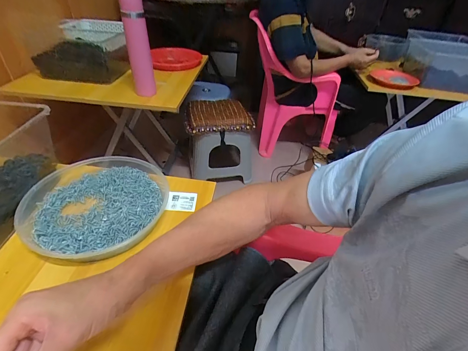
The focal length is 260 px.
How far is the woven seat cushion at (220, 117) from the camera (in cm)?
116.5
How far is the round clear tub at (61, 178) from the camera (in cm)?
44.6
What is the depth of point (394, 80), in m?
1.148
